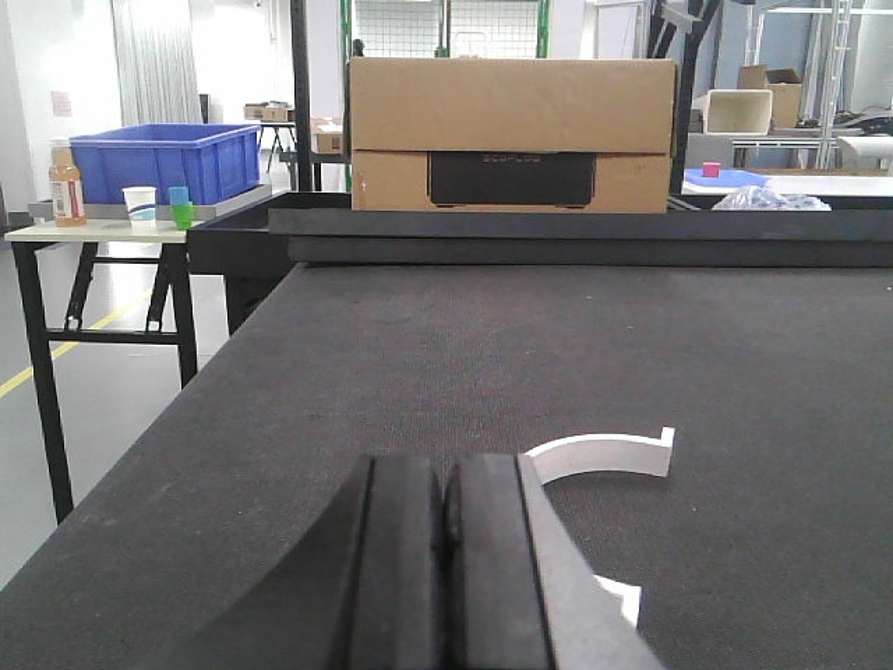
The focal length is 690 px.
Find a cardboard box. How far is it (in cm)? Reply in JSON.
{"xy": [511, 133], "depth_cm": 99.4}
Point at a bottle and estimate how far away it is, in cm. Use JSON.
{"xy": [66, 183], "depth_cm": 147.6}
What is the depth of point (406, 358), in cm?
66.4
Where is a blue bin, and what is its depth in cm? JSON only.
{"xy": [161, 158], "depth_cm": 158.5}
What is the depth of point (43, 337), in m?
1.513
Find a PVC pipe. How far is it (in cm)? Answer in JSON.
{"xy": [603, 455], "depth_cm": 46.1}
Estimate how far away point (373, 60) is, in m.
0.981
